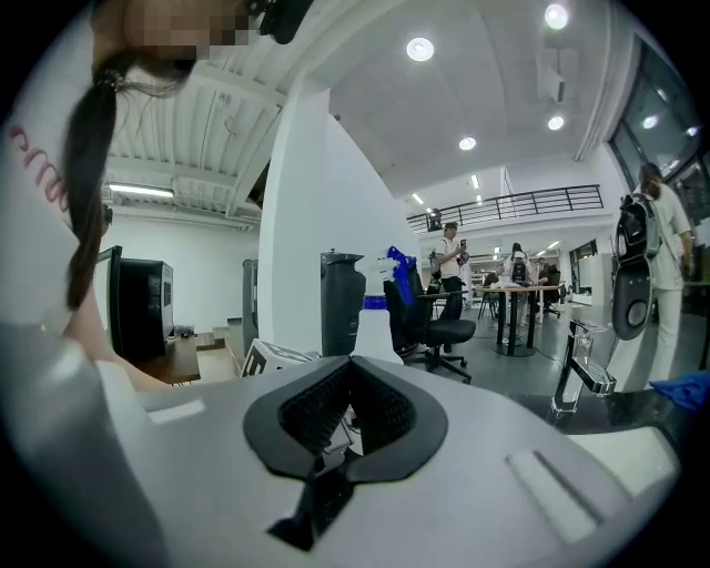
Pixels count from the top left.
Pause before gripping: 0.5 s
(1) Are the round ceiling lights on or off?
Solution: The round ceiling lights are on.
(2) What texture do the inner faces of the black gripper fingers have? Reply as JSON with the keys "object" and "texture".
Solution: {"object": "gripper fingers", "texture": "bumpy grid"}
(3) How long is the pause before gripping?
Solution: The pause before gripping is 0.5 s.
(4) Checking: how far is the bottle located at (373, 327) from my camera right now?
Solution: The bottle located at (373, 327) lies at roughly 0.20 m from the camera.
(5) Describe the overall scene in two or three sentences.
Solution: This is a wide fisheye view of a bright, white-walled indoor workspace with a grey floor and a railing along an upper level. A black gripper sits in the foreground, with a person with a dark ponytail close by on the left. Further back there are office chairs, tables and several other people.
